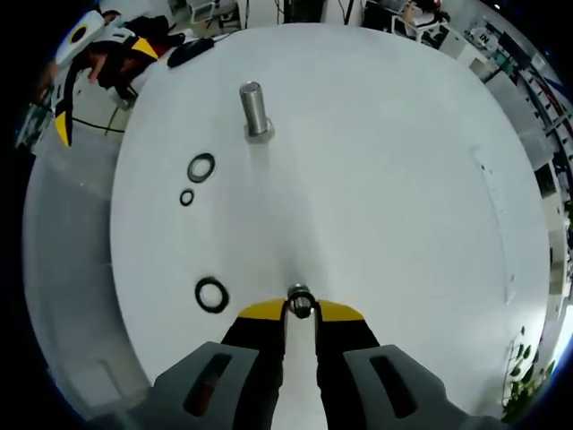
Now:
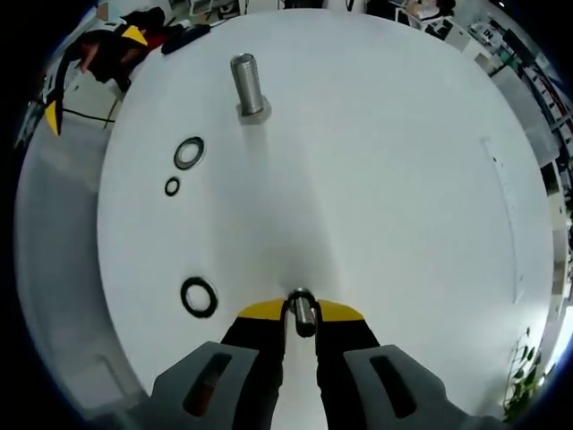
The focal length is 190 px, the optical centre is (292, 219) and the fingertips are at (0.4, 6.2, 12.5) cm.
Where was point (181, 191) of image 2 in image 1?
[195, 202]
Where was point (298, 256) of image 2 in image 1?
[298, 260]
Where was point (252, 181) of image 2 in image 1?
[258, 195]
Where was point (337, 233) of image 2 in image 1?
[333, 240]
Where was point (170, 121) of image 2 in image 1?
[181, 136]
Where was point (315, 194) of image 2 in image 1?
[313, 206]
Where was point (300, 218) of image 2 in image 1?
[300, 227]
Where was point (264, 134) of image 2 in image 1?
[269, 152]
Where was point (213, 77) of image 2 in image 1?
[218, 93]
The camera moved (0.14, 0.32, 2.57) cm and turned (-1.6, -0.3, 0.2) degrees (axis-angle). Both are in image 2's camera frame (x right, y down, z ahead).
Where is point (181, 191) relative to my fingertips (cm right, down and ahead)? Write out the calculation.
In image 1: (195, 202)
Lens distortion: too large to triangulate
Depth by eye: about 14.5 cm
Right of the camera: about -9.7 cm
Down from the camera: about -2.4 cm
From the fingertips = (right, down, depth) - fingertips = (-9.7, -2.4, 14.5) - (0.4, 6.2, 12.5) = (-10.1, -8.6, 2.0) cm
Would the fingertips close on that exact spot? no
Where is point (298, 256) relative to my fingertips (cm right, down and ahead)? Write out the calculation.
In image 1: (298, 260)
Lens distortion: small
Corrected for the turn = (298, 260) rotated by (1.6, 0.3, -0.2) degrees = (299, 254)
Disparity in y = 254 - 256 = -2 px, too small to triangulate
Depth by eye: about 13.6 cm
Right of the camera = (x - centre x) * depth / focal length = (298 - 292) * 13.6 / 190 = 0.4 cm
Down from the camera = (y - centre y) * depth / focal length = (256 - 219) * 13.6 / 190 = 2.6 cm
From the fingertips = (right, down, depth) - fingertips = (0.4, 2.6, 13.6) - (0.4, 6.2, 12.5) = (0.0, -3.6, 1.1) cm
Would the fingertips close on that exact spot? no
